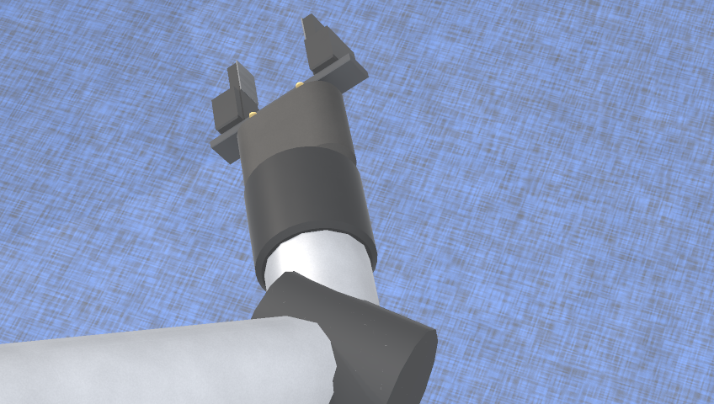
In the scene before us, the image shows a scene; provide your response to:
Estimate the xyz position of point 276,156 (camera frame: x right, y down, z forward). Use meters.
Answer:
(-0.044, -0.025, 1.003)

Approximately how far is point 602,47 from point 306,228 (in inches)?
69.29

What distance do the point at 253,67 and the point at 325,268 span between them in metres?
1.716

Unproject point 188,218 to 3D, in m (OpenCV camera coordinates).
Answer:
(-0.228, 0.022, 2.478)

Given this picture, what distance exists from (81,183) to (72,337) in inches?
67.35

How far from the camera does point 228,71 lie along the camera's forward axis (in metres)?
1.116

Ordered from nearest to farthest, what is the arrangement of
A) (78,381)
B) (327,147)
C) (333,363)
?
(78,381)
(333,363)
(327,147)

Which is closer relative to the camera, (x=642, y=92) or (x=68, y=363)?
(x=68, y=363)

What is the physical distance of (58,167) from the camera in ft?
8.307

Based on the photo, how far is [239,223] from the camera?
247.3 cm

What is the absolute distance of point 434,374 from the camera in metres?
2.328

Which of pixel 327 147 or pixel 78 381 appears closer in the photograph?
pixel 78 381

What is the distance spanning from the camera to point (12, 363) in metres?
0.786

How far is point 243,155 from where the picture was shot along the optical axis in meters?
1.052

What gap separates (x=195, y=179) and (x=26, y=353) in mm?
1729

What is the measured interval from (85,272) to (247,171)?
4.656ft

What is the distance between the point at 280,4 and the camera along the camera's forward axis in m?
2.717

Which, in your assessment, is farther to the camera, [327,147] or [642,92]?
[642,92]

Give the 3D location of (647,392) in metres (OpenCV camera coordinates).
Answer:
(0.365, 0.240, 2.312)

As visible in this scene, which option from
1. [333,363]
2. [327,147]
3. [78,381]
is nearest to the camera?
[78,381]

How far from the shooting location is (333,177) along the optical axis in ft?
3.253

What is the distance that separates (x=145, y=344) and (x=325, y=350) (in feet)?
0.335

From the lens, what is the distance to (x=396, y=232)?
246.4 centimetres
